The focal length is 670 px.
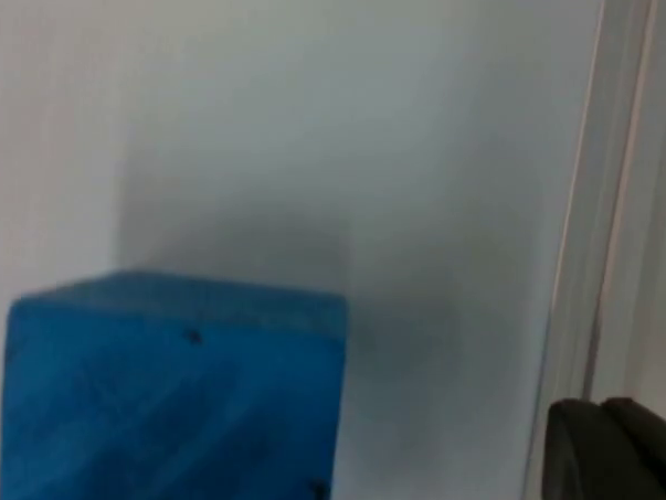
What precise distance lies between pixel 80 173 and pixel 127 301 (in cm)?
5.1

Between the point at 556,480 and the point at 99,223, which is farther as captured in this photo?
the point at 99,223

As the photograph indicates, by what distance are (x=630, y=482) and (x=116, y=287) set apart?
0.09 meters

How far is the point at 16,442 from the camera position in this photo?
3.93 inches

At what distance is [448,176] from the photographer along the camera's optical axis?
146 mm

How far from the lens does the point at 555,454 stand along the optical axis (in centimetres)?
11.4

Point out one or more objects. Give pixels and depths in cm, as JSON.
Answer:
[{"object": "blue cube", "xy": [175, 392], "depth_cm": 9.9}]

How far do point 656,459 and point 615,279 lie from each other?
0.192 feet

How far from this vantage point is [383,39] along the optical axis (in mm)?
145

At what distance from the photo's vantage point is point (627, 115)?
0.14m

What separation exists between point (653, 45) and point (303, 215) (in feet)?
0.27

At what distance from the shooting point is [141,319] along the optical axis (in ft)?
0.33

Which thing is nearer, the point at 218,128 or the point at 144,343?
the point at 144,343

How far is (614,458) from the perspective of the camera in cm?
9.4

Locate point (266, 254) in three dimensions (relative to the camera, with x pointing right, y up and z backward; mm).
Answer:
(-15, -1, -147)

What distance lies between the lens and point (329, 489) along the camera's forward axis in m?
0.10

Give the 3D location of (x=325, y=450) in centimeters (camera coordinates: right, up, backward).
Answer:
(-0.1, -3.0, -9.9)
